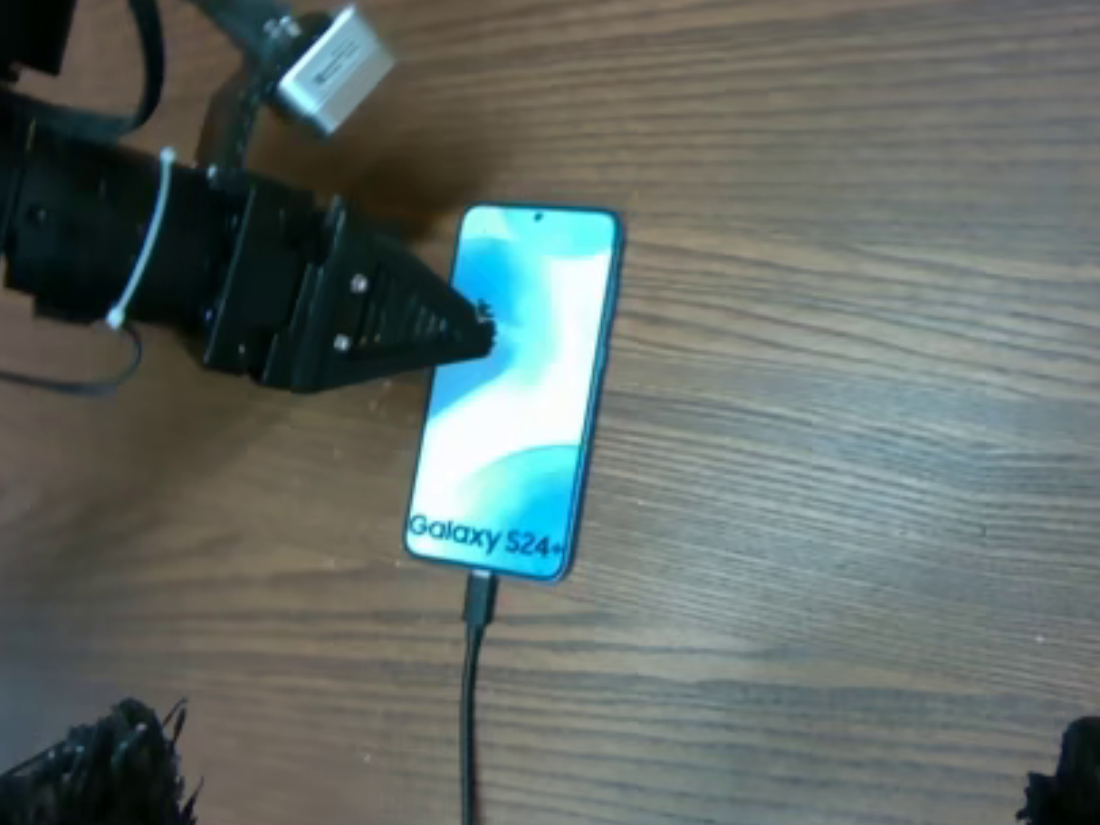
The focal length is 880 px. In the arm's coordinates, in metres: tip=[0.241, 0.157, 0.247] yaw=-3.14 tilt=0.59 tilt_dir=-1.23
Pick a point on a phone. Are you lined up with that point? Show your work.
Phone: pixel (495, 497)
Where the gripper would land: (778, 607)
Gap right in the picture ≈ -0.117 m
Gap up in the picture ≈ 0.043 m
Picture right, in the arm's axes = (cos(yaw), sin(yaw)) = (cos(-3.14), sin(-3.14)) = (-1.000, -0.002)
Picture up, in the arm's axes = (-sin(yaw), cos(yaw)) = (0.002, -1.000)
Move = gap right × picture right + gap up × picture up = -0.117 × (-1.000, -0.002) + 0.043 × (0.002, -1.000) = (0.117, -0.043) m
Target = tip + move = (0.241, 0.157) + (0.117, -0.043) = (0.358, 0.114) m
Distance to move = √(0.117² + (-0.043)²) = 0.125 m
Lined up (within 0.02 m)? 0.125 ≥ 0.02, so no
